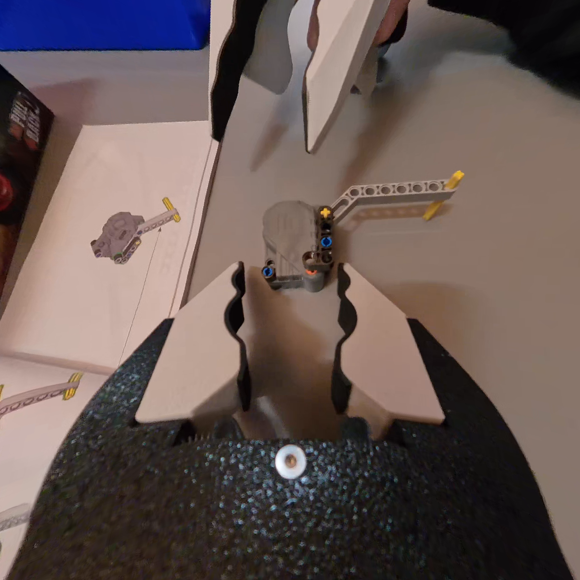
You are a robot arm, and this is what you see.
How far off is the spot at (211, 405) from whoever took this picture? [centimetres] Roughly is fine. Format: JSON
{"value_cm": 6}
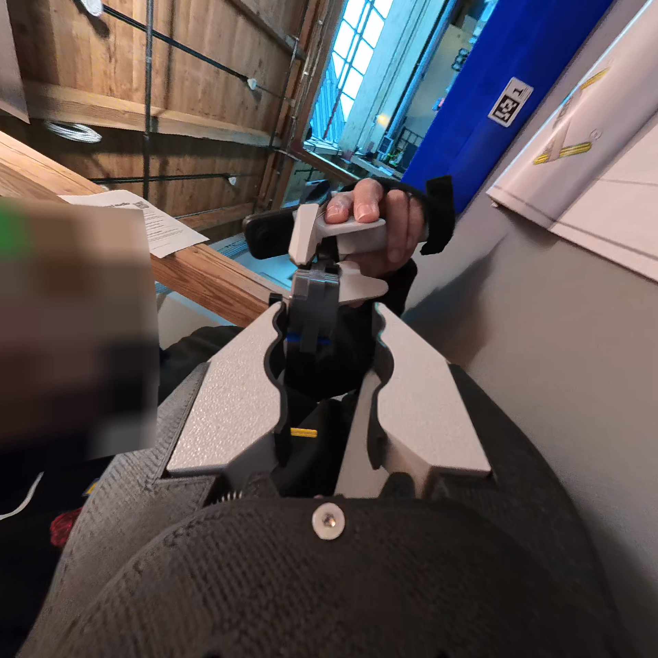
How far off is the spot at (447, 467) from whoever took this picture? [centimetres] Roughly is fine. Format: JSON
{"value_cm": 6}
